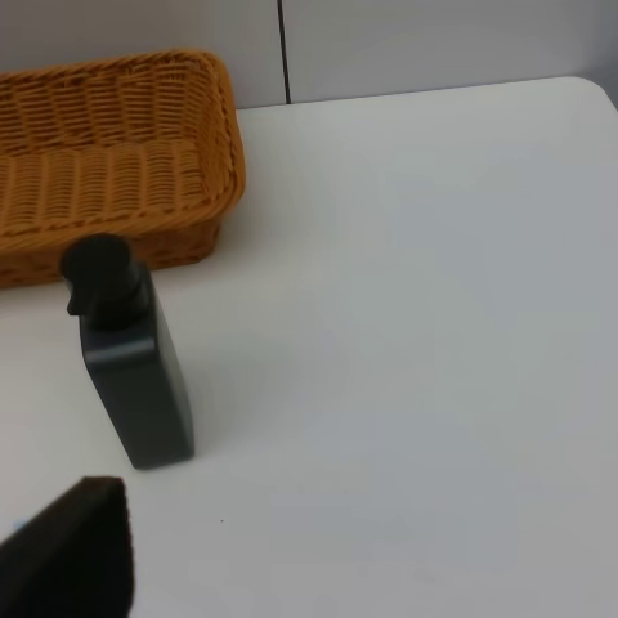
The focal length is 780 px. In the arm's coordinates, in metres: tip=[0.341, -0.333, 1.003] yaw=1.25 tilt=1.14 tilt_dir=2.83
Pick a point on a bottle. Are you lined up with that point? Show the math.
Bottle: at (130, 361)
Where the gripper would land if lowered straight down: below the image
Gap right in the image ≈ -0.100 m
Gap up in the image ≈ 0.166 m
Image right, in the arm's axes = (cos(yaw), sin(yaw)) = (cos(1.25), sin(1.25)) = (0.315, 0.949)
Image up, in the arm's axes = (-sin(yaw), cos(yaw)) = (-0.949, 0.315)
Move = gap right * image right + gap up * image up = -0.100 * (0.315, 0.949) + 0.166 * (-0.949, 0.315) = (-0.189, -0.043) m
New position = tip + move = (0.341, -0.333) + (-0.189, -0.043) = (0.152, -0.376) m
Length of the move = sqrt((-0.189)^2 + (-0.043)^2) = 0.194 m
Lined up (within 0.02 m)? 0.194 >= 0.02, so no
